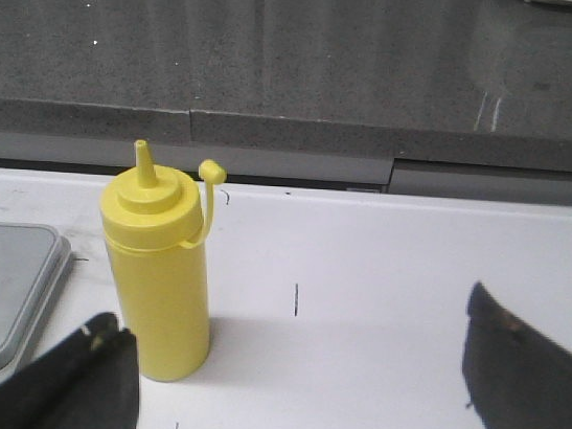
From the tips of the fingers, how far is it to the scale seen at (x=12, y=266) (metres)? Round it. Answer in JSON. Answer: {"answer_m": 0.39}
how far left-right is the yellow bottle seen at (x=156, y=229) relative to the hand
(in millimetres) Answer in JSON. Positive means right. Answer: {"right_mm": -80}
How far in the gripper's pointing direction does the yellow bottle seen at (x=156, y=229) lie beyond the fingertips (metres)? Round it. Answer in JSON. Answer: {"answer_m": 0.18}
